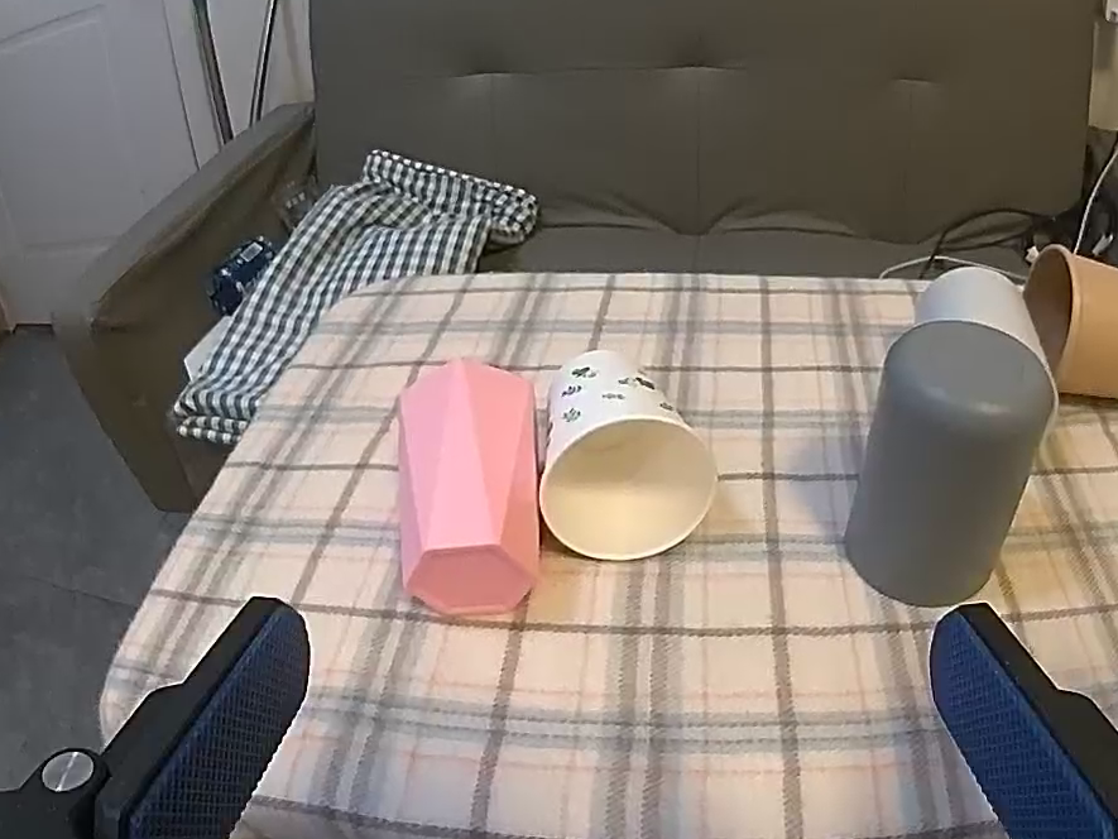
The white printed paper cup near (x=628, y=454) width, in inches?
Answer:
around 2.8 in
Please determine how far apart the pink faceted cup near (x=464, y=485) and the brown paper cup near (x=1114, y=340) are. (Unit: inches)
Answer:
around 13.5 in
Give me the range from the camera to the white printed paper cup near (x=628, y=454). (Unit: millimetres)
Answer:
around 316 mm
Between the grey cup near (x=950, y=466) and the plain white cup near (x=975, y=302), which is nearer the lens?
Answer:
the grey cup
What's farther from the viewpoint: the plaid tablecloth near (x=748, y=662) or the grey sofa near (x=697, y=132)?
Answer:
the grey sofa
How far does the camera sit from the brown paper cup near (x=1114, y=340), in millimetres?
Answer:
around 362 mm
